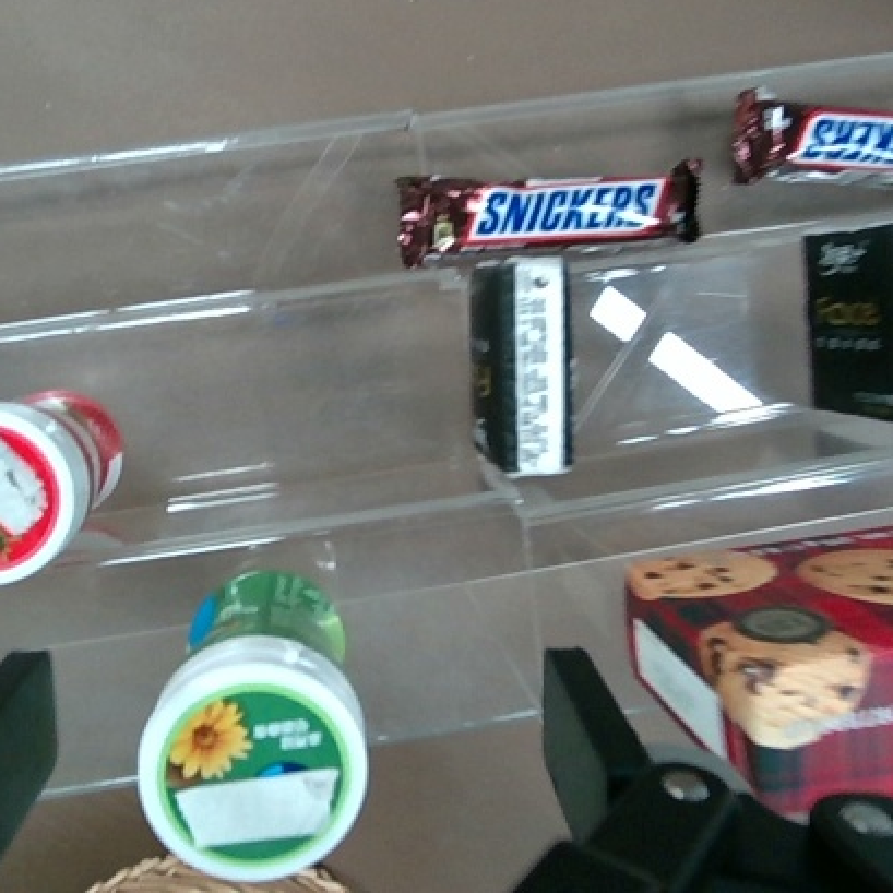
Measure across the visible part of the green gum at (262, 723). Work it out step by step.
True span ≈ 5.3 cm
Endpoints: (139, 753), (360, 701)
Span in the image = √((360 − 139)² + (753 − 701)²) = 227 px
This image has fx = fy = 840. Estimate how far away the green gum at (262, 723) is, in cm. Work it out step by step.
Depth = focal length × true span / span in the image = 840 × 5.3 / 227 = 19.6 cm
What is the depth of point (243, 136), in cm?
41.7
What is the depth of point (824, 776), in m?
0.21
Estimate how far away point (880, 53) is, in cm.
43.5
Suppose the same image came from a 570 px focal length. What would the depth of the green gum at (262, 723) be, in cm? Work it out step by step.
Depth = focal length × true span / span in the image = 570 × 5.3 / 227 = 13.3 cm
